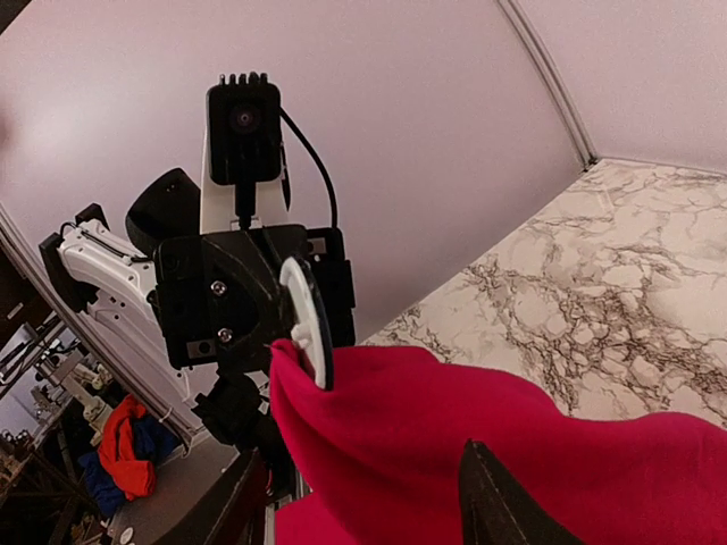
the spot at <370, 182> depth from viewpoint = 663 millimeters.
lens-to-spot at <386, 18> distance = 583 millimeters.
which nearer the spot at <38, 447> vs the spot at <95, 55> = The spot at <95, 55>.
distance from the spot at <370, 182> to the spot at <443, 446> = 597 millimeters.
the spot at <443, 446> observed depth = 100 millimeters.
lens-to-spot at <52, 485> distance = 2244 millimeters.
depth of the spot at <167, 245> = 169 millimeters.
